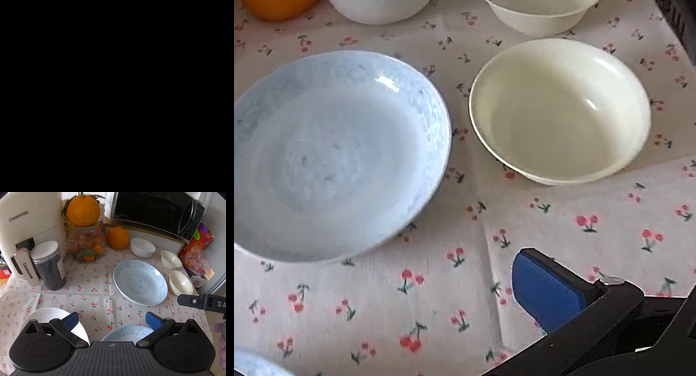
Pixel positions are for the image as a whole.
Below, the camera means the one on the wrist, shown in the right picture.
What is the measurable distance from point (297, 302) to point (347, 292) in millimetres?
32

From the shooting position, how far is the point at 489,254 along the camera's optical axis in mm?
280

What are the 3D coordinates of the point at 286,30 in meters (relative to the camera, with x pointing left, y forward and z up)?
(0.170, 0.401, 0.152)

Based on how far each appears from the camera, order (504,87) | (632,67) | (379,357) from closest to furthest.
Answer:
(379,357) < (504,87) < (632,67)

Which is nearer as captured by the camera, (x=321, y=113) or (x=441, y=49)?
(x=321, y=113)

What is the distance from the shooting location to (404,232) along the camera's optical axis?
0.949ft

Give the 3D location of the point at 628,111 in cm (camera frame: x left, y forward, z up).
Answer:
(-11.0, 28.9, 4.7)

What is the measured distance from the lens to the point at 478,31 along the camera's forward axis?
0.383m

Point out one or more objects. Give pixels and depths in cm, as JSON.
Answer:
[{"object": "pale blue plate", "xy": [328, 145], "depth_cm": 31.8}]

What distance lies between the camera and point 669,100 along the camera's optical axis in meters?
0.328

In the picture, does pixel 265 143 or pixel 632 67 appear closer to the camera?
pixel 265 143

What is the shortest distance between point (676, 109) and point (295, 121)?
11.47 inches

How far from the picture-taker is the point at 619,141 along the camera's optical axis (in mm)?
297

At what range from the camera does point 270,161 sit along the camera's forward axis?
31.1cm

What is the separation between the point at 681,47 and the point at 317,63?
12.09 inches

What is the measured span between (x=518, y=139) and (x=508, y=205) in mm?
52

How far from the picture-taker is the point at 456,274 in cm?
27.5

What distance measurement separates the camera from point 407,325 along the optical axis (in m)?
0.259
